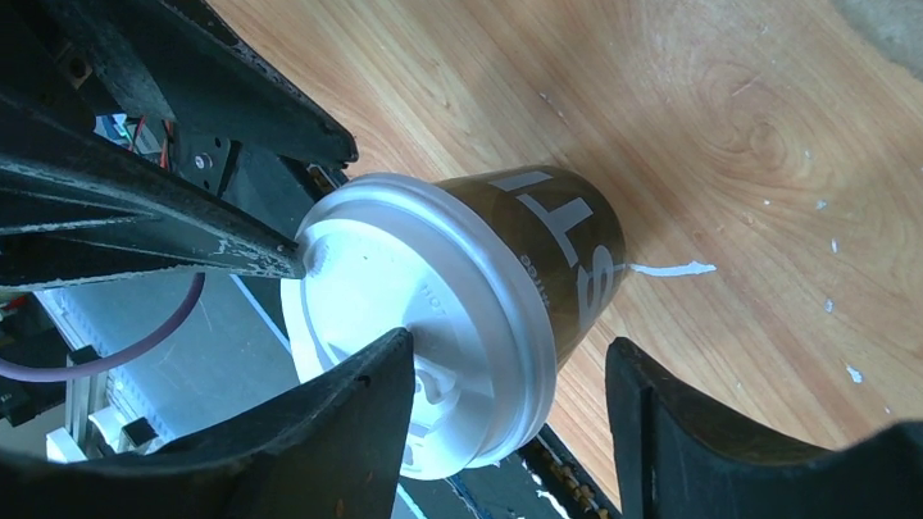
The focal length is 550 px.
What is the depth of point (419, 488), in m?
0.363
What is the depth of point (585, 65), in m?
0.198
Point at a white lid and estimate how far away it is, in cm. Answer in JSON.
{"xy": [414, 269], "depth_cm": 13.2}
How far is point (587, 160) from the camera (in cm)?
21.2
